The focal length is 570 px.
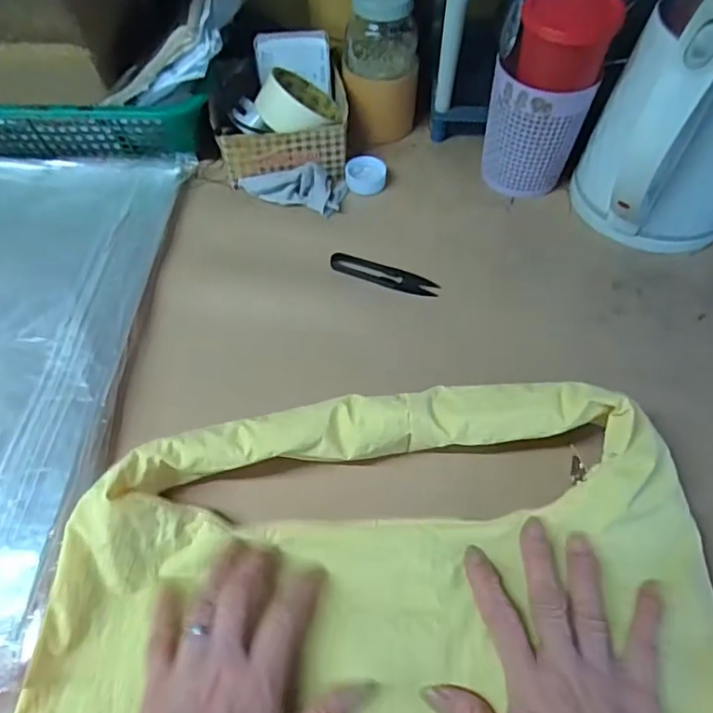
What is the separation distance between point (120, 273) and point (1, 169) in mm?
200

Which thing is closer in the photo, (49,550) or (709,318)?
(49,550)

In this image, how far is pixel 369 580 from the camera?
355mm

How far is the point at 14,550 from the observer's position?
0.357 metres

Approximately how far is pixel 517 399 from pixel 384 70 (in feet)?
1.294

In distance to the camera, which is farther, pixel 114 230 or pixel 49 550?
pixel 114 230

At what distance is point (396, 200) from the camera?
0.576 m

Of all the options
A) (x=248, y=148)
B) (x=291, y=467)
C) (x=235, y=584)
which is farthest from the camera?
(x=248, y=148)

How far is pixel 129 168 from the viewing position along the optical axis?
56.5cm

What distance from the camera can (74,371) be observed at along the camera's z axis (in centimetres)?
43.2

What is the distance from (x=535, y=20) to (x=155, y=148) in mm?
372

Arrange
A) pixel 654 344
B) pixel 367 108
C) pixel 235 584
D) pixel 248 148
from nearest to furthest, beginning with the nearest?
pixel 235 584
pixel 654 344
pixel 248 148
pixel 367 108

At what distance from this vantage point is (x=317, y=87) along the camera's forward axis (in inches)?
23.47

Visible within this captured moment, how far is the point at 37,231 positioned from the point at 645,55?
53.7 centimetres

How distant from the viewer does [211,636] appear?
1.001 feet

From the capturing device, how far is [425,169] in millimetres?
604

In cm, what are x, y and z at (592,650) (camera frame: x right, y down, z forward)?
(13.5, 16.8, 32.4)

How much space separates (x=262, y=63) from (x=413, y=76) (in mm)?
158

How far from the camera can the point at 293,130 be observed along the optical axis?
552 millimetres

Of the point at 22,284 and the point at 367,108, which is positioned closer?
the point at 22,284

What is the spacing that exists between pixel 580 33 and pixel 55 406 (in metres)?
0.497

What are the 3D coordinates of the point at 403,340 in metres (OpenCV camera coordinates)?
(0.039, -0.014, 0.471)

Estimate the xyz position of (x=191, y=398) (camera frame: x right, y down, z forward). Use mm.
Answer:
(-126, 32, 433)
